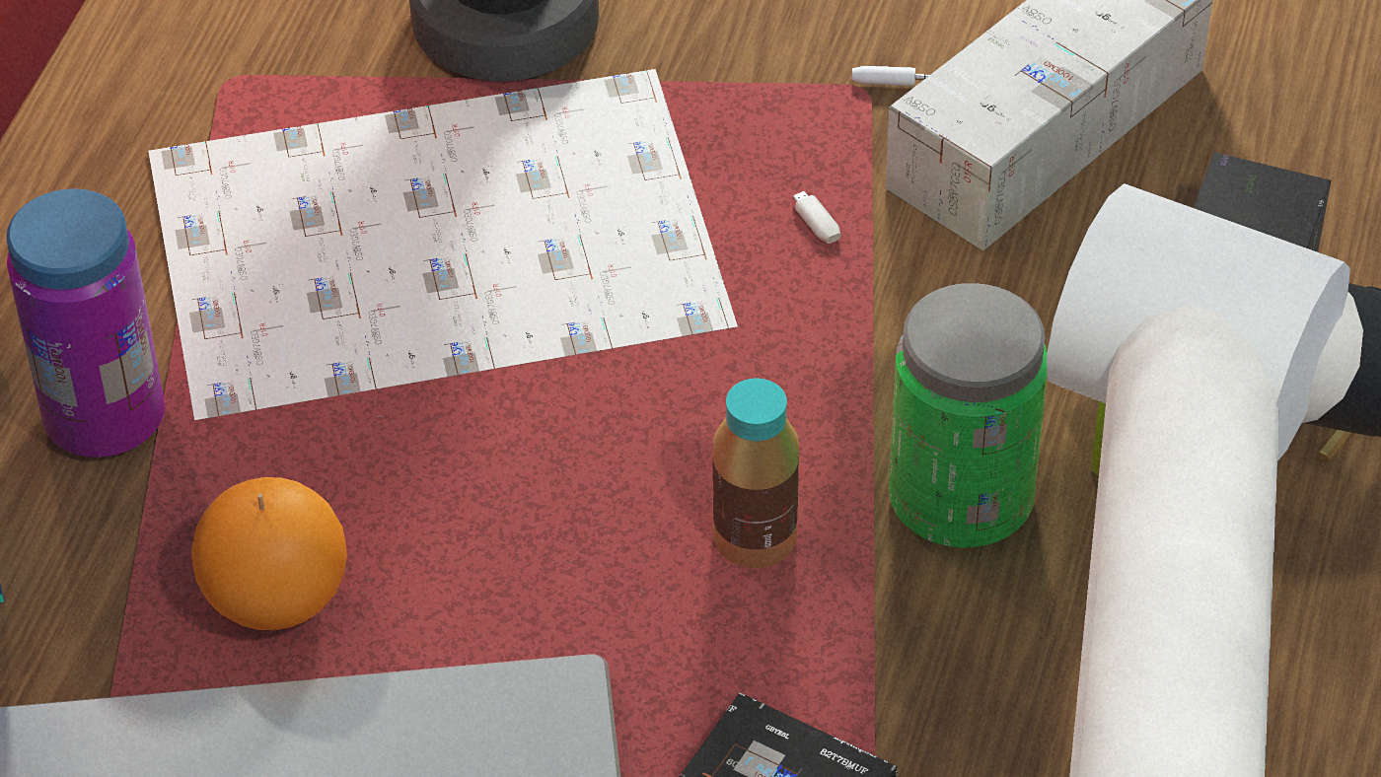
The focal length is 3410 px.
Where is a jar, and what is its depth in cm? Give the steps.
Location: (968, 415)
Edge pixels: (961, 547), (976, 283)
Apparent size = √((976 − 961)² + (547 − 283)²) = 264 px
True size ≈ 14.1 cm
Depth = focal length × true size ÷ apparent size = 3410 × 14.1 ÷ 264 = 182.1 cm
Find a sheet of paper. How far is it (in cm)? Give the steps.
Location: (433, 243)
Edge pixels: (172, 285), (694, 195)
Apparent size = √((694 − 172)² + (285 − 195)²) = 530 px
True size ≈ 29.6 cm
Depth = focal length × true size ÷ apparent size = 3410 × 29.6 ÷ 530 = 190.4 cm
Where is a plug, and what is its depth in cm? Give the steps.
Location: (886, 75)
Edge pixels: (852, 74), (926, 77)
Apparent size = √((926 − 852)² + (77 − 74)²) = 74 px
True size ≈ 4.3 cm
Depth = focal length × true size ÷ apparent size = 3410 × 4.3 ÷ 74 = 198.1 cm
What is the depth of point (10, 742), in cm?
166.5
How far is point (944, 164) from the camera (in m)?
1.877
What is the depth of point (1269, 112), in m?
1.971
